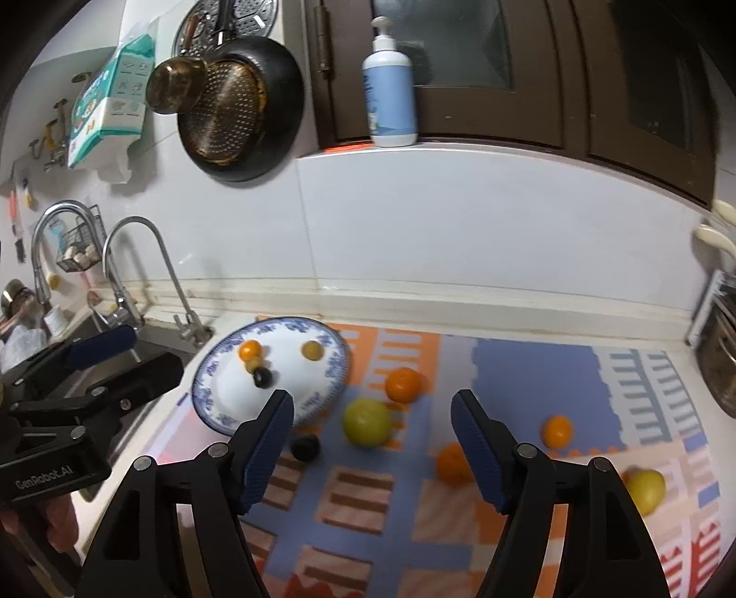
range to pixel (x=323, y=198) (millimeters): 349
greater camera distance (pixel (x=516, y=483), pixel (x=564, y=400)): pixel (x=564, y=400)
distance camera to pixel (x=438, y=314) (millimeters): 397
closest to lens, pixel (x=295, y=153) or pixel (x=243, y=298): pixel (x=295, y=153)
pixel (x=220, y=466) depth (from camera) (millimeters): 64
pixel (x=516, y=483) / pixel (x=295, y=153) distance (millimeters): 394
